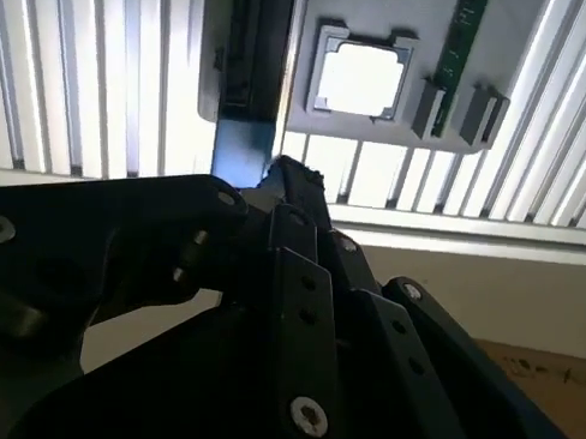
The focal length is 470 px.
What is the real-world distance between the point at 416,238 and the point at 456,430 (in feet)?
1.086

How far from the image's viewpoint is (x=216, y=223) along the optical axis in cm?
9.9

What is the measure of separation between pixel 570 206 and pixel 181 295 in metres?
0.385

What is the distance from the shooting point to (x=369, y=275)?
4.53 inches

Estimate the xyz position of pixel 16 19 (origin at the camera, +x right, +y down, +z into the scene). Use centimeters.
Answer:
(-16.9, -12.2, 27.9)

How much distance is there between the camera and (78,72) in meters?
0.300

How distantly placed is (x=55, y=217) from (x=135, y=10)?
24.9 centimetres

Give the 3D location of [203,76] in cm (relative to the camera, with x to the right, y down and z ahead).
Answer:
(-5.9, -9.4, 30.6)

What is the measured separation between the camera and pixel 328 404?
66 mm

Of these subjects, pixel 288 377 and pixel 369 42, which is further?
pixel 369 42

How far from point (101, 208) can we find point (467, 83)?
29.2 centimetres

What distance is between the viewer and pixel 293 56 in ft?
0.525

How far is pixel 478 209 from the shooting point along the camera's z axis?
0.384 metres

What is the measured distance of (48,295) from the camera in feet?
0.211

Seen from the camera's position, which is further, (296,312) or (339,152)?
(339,152)

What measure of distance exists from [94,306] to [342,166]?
297 millimetres

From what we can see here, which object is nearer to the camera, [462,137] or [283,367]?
[283,367]

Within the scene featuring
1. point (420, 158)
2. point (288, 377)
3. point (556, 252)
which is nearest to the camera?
point (288, 377)

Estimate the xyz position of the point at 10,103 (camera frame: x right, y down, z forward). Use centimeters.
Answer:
(-19.0, -7.8, 30.9)

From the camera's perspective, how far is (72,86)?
307mm

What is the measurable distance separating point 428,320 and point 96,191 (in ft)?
0.243

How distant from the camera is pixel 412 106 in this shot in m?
0.321

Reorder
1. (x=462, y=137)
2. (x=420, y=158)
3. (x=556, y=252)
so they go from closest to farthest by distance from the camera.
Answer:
(x=462, y=137), (x=420, y=158), (x=556, y=252)
